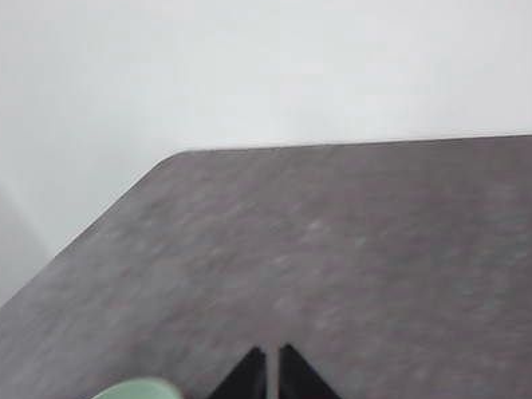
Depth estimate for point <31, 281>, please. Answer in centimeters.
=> approximately 91.0 centimeters
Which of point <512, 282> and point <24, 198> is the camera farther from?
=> point <24, 198>
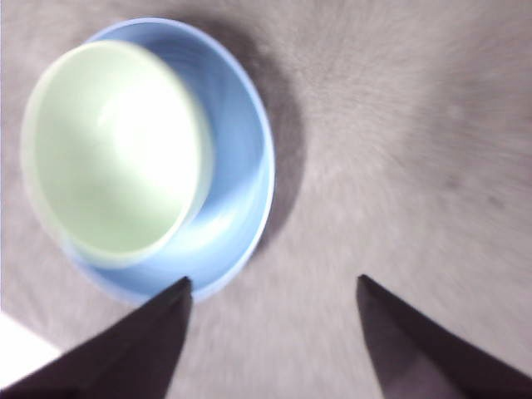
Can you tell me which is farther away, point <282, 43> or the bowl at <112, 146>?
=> the bowl at <112, 146>
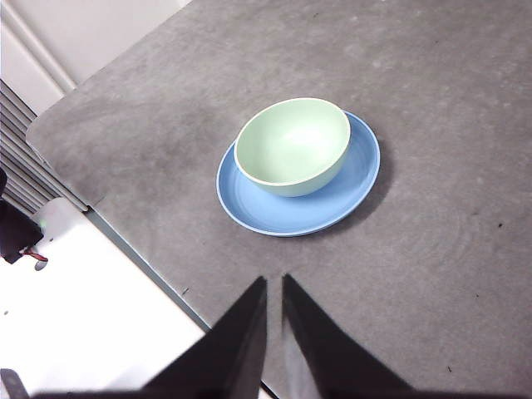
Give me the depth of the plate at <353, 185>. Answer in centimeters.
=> approximately 42.8 centimeters
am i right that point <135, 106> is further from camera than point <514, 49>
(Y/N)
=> Y
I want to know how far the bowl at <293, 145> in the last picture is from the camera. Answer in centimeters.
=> approximately 47.8 centimeters
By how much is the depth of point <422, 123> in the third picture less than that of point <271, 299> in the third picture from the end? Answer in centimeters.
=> 22.2 centimeters
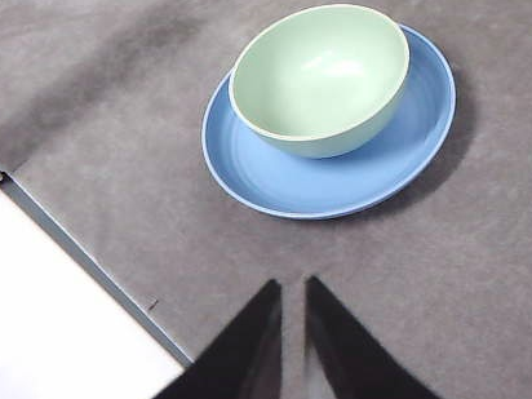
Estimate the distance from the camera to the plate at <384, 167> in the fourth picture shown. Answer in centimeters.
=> approximately 41.8 centimeters
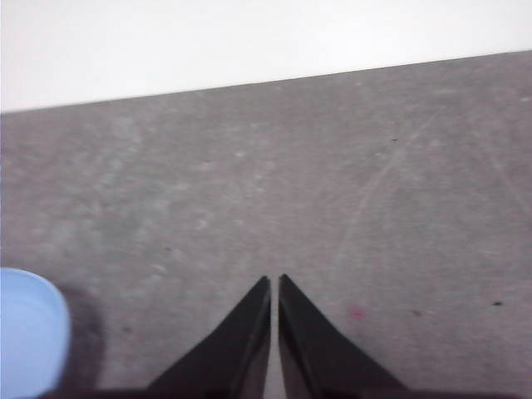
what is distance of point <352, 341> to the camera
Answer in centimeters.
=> approximately 23.8 centimeters
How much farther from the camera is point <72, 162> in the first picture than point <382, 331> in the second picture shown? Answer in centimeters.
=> 116.4 centimeters
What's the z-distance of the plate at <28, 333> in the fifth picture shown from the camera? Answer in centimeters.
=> approximately 26.5 centimeters
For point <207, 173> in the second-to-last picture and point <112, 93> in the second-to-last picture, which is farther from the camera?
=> point <112, 93> in the second-to-last picture
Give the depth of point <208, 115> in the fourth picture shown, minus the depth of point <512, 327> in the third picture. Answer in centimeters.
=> 15.8 centimeters
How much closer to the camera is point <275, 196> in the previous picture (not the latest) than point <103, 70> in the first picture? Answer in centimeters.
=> 62.8 centimeters
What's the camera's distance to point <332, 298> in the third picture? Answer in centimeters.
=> approximately 36.3 centimeters
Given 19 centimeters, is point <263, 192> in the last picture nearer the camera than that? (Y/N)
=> N
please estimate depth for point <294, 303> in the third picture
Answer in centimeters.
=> approximately 10.0 centimeters
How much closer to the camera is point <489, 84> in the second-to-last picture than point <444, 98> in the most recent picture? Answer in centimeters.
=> 10.5 centimeters
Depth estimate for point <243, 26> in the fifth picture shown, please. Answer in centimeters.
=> approximately 63.6 centimeters
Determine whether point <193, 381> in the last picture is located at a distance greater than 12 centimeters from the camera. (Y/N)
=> N
